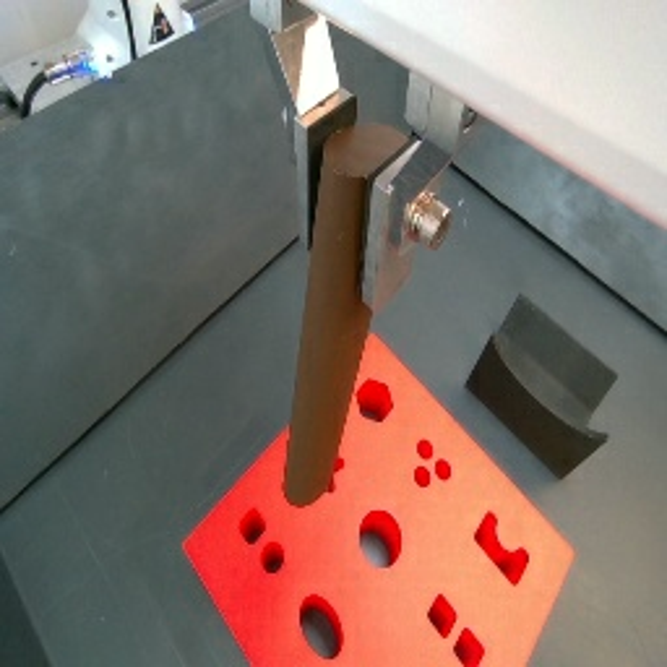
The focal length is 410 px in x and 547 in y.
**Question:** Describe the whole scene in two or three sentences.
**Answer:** A metal gripper holds a long brown cylinder above a red board with holes of various shapes. A dark block with a curved, scooped-out side lies on the grey surface to the right of the board. Grey panels surround the work area, and part of a white machine with a cable shows at the top left.

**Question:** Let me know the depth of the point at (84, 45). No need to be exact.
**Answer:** 27 in

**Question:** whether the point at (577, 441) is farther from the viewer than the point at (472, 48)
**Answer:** yes

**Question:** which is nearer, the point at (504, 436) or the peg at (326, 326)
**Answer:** the peg at (326, 326)

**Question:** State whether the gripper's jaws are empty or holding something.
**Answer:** Holding something

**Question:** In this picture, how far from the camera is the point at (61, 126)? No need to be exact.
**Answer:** 15 in

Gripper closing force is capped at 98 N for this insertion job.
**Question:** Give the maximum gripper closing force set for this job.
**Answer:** 98 N

